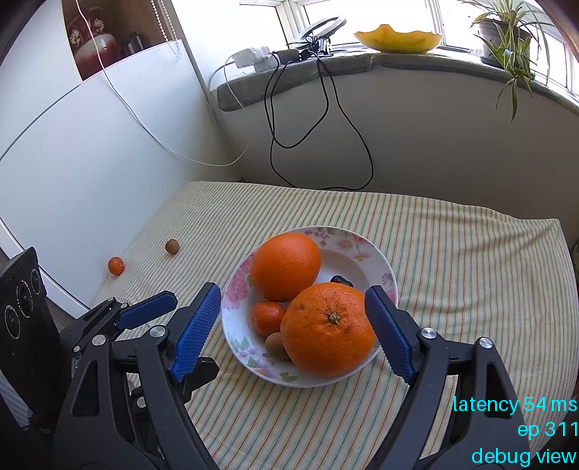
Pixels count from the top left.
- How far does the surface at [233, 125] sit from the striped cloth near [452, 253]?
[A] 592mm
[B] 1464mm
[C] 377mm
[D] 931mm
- A
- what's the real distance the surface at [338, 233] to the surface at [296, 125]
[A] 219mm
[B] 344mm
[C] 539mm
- B
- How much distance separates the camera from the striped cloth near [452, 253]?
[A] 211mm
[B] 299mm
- A
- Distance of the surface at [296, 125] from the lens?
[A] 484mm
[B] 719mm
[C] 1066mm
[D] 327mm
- A
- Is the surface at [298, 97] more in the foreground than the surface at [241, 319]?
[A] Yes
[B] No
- B
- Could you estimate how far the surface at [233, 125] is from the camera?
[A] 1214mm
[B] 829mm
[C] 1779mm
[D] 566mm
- D
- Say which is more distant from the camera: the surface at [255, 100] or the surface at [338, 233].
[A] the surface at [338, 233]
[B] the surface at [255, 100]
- B
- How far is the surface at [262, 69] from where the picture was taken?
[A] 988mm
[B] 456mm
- B
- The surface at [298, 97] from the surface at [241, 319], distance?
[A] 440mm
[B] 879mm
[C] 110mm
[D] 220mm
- A
